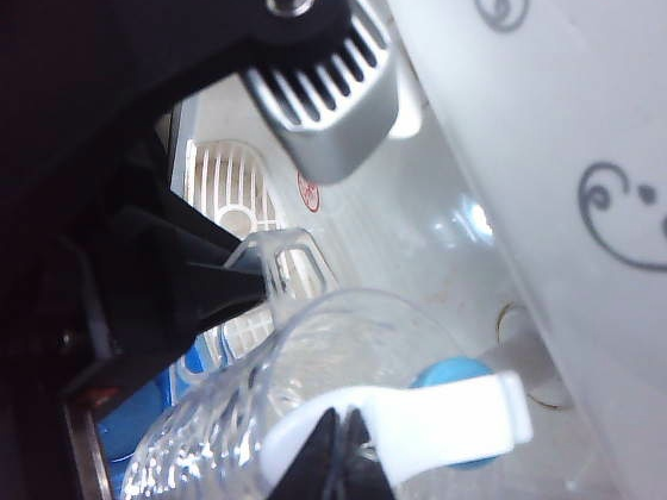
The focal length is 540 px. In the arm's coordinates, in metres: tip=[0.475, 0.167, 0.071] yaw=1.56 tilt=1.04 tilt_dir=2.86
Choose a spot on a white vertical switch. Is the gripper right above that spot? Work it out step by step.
White vertical switch: pixel (416, 423)
Going straight down, the gripper lands at: (337, 423)
Offset right in the picture ≈ 0.013 m
Offset up in the picture ≈ 0.000 m
Picture right, in the arm's axes = (cos(yaw), sin(yaw)) = (cos(1.56), sin(1.56)) = (0.011, 1.000)
Picture up, in the arm's axes = (-sin(yaw), cos(yaw)) = (-1.000, 0.011)
Move = offset right * picture right + offset up * picture up = 0.013 * (0.011, 1.000) + 0.000 * (-1.000, 0.011) = (0.000, 0.013) m
Goal = tip + move = (0.475, 0.167) + (0.000, 0.013) = (0.475, 0.180) m
Length of the move = sqrt(0.000^2 + 0.013^2) = 0.013 m
Lined up (within 0.02 m)? 0.013 < 0.02, so yes
